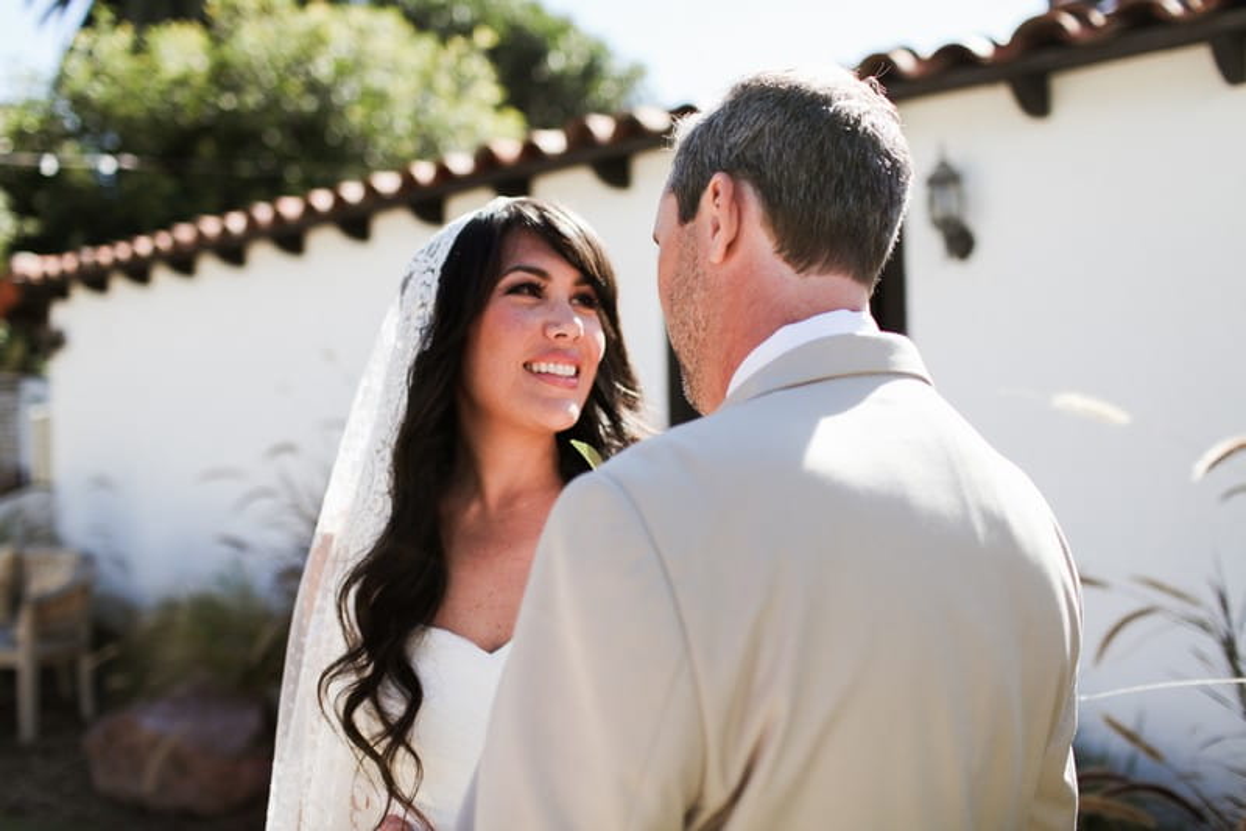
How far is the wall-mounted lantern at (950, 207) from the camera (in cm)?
502.7
